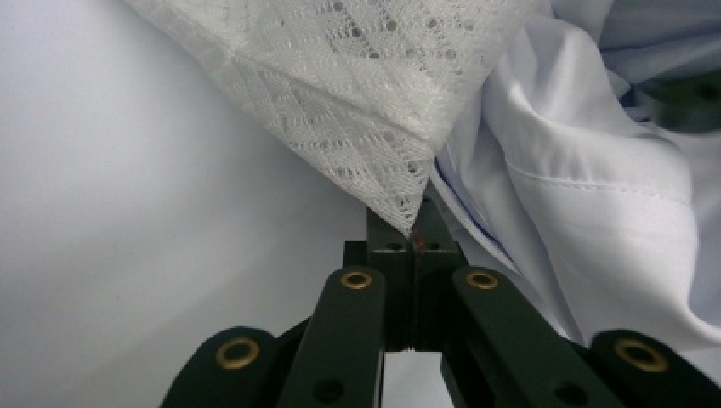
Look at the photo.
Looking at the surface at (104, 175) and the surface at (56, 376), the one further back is the surface at (104, 175).
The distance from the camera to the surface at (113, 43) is 0.15 meters.
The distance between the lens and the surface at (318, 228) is 0.15 meters.
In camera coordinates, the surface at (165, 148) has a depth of 0.14 meters.
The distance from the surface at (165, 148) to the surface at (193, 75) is 0.04 meters.
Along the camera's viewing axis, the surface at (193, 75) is 0.16 meters out.
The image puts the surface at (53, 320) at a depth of 0.12 meters.
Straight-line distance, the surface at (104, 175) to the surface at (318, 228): 0.08 meters.
